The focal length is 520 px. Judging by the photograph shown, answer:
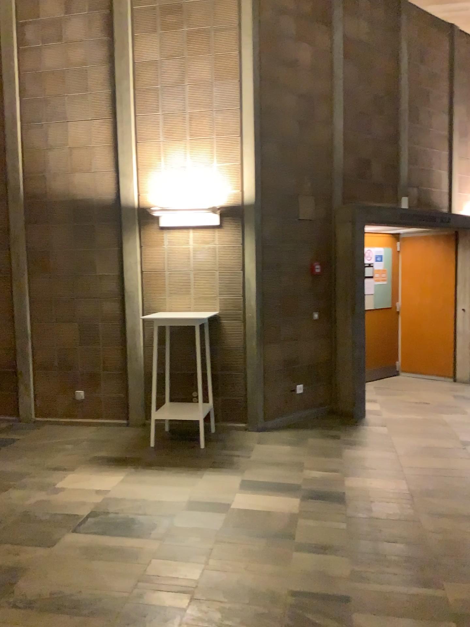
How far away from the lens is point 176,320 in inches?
185

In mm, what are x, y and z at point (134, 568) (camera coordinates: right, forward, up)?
(-524, 2738, -1378)

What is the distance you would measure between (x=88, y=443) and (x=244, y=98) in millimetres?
3499

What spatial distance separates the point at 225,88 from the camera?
4914mm

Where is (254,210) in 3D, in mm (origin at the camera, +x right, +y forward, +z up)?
(195, 4930, 910)

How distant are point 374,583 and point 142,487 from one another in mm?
1789

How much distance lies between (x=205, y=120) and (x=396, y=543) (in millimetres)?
3908

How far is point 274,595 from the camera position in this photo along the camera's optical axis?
2506 mm

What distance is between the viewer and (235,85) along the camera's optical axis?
490 centimetres

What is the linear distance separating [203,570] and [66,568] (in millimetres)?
731

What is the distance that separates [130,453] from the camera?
14.6 feet

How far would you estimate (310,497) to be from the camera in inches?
140

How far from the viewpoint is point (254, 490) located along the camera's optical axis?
12.1 feet

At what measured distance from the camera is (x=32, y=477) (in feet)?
13.0

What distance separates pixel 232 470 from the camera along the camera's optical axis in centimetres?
407

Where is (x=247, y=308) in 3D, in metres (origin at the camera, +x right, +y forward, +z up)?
(0.13, 4.95, -0.02)

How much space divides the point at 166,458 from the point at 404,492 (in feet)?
6.20
